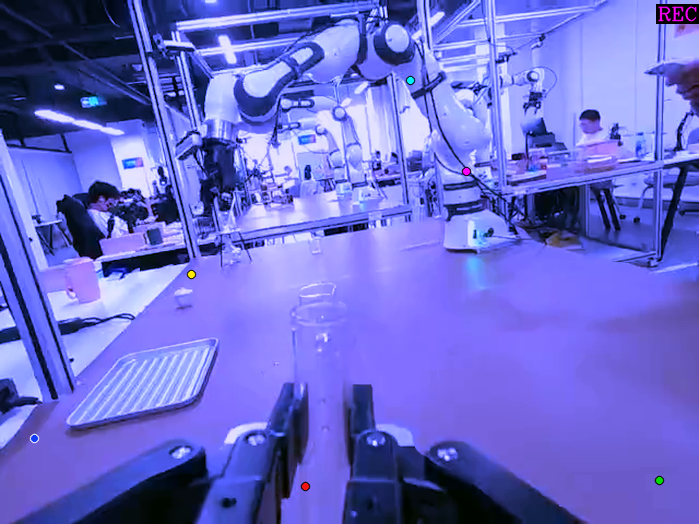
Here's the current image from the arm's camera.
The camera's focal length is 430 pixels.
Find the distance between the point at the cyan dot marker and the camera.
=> 114.0 centimetres.
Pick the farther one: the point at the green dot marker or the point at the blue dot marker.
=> The point at the blue dot marker.
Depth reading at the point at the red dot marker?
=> 13.8 centimetres.
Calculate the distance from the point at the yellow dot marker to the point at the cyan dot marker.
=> 103.2 centimetres.
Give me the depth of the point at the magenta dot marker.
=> 126.5 centimetres.
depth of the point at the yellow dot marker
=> 159.2 centimetres.
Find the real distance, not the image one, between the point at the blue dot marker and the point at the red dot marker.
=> 68.0 centimetres.
